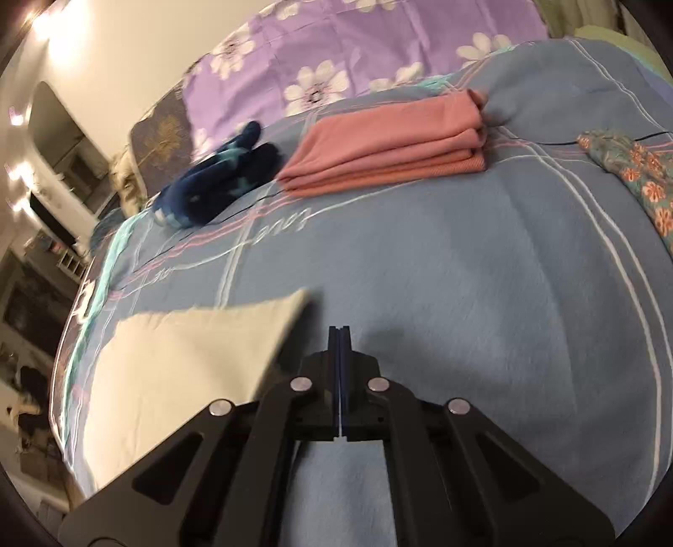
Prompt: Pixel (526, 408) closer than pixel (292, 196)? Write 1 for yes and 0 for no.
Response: 1

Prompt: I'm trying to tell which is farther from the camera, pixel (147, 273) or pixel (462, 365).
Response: I'd go with pixel (147, 273).

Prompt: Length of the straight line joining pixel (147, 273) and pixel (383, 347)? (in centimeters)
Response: My estimate is 47 centimeters.

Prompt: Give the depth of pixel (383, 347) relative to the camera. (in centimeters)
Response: The camera is 13 centimeters from pixel (383, 347).

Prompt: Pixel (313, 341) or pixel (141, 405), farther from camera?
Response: Pixel (141, 405) is farther.

